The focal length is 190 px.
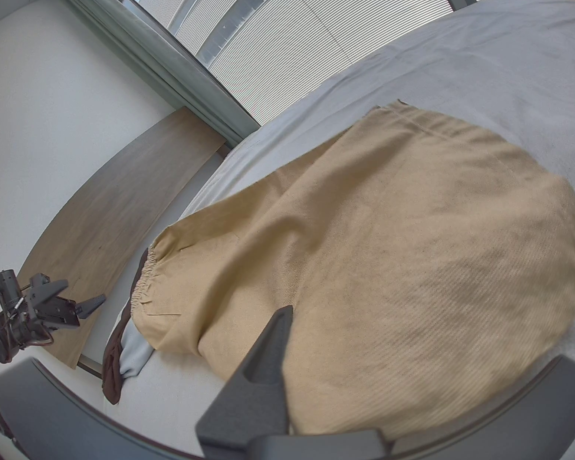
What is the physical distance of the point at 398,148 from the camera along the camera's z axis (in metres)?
0.134

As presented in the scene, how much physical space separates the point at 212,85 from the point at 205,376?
51.28 inches

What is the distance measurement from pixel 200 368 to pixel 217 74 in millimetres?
1400

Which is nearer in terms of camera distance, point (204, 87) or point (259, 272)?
point (259, 272)

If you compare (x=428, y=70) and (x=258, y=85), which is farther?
(x=258, y=85)

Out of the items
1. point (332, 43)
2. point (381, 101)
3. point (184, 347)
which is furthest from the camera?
point (332, 43)

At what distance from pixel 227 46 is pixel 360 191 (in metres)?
1.276

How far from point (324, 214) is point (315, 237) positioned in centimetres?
1.7

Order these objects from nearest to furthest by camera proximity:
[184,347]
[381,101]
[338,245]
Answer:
[338,245]
[184,347]
[381,101]

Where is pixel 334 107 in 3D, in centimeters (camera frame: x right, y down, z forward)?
(9.8, -25.7, 34.9)

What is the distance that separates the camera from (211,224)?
11.23 inches

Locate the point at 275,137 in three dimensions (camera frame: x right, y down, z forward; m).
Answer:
(-0.041, -0.287, 0.556)

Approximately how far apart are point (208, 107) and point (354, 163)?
1.251m

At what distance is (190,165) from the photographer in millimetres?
1012

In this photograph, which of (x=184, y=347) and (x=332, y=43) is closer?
(x=184, y=347)

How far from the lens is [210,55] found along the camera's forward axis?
33.47 inches

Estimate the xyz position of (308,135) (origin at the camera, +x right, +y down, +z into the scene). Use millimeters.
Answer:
(39, -179, 338)

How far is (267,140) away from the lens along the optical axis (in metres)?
0.587

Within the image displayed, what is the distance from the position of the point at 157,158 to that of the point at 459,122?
3.905 ft

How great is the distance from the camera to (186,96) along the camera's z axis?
95.7 centimetres

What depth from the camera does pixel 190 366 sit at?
176mm

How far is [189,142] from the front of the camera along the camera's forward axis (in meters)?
1.033

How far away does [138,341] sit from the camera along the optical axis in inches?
11.05
